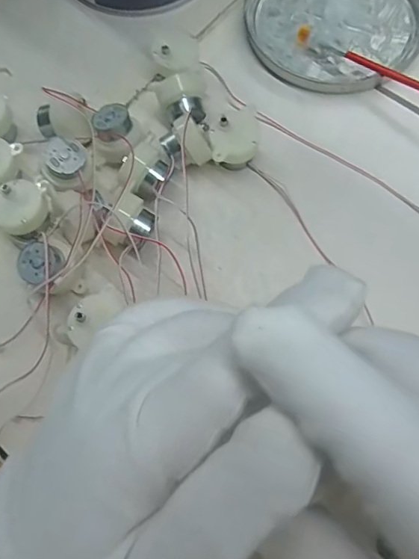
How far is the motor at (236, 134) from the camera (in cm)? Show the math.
Opposite edges: (233, 109), (233, 169)
True size ≈ 3.9 cm
Apparent size = 169 - 109 = 60 px
Focal length ≈ 470 px
Depth = focal length · true size / apparent size = 470 · 3.9 / 60 = 30.6 cm
